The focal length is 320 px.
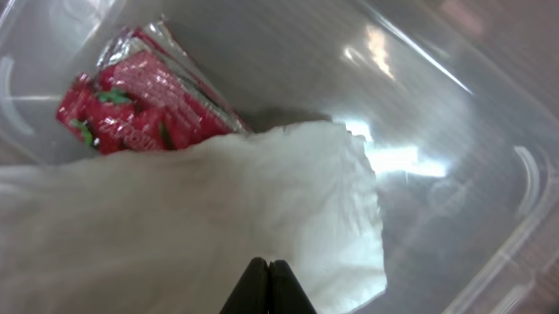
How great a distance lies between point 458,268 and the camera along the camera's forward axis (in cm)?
18.9

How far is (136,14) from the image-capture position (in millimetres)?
158

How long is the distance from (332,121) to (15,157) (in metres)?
0.173

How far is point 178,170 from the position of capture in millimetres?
154

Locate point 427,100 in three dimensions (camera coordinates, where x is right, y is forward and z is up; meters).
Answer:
(0.079, 0.172, 0.030)

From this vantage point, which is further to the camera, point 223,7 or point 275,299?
point 223,7

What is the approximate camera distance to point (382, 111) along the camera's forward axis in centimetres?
17.2

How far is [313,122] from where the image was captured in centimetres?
16.0

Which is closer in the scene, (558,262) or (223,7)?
(223,7)

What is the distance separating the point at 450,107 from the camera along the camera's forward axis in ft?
0.568

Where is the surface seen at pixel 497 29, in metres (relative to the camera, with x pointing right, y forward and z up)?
(0.112, 0.165, 0.065)

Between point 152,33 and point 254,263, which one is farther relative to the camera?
point 152,33

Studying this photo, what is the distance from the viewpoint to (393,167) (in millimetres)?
177

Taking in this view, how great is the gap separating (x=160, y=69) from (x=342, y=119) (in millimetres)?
95

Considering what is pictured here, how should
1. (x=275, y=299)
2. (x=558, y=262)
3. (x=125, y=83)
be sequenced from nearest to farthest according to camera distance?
(x=275, y=299) → (x=125, y=83) → (x=558, y=262)

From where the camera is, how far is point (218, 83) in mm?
166

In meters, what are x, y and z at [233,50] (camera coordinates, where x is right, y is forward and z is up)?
(-0.024, 0.164, 0.055)

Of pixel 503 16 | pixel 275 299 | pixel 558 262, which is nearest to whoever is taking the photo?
pixel 275 299

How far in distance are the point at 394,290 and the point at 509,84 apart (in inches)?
5.10

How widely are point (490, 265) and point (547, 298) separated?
0.045 m

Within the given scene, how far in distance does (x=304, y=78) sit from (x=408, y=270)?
127mm

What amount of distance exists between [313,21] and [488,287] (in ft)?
0.608

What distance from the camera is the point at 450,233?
185 millimetres
